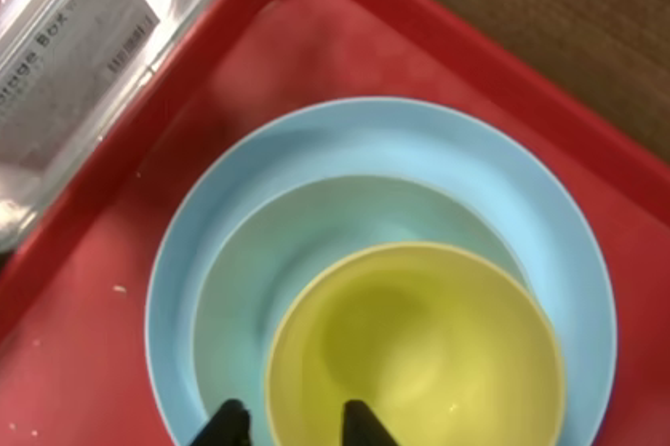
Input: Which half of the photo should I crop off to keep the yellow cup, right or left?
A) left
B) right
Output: A
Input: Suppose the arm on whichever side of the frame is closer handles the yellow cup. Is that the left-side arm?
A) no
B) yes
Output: A
